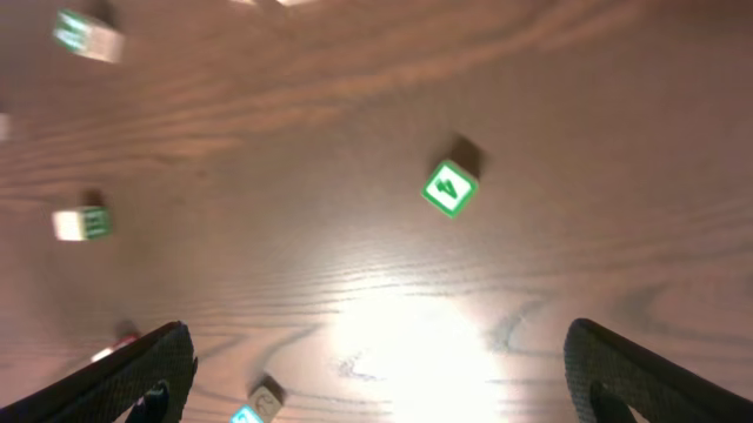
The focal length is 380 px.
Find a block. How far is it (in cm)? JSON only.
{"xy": [82, 223], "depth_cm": 37.2}
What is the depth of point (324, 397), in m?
0.36
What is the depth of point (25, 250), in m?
0.44
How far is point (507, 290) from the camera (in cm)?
29.7
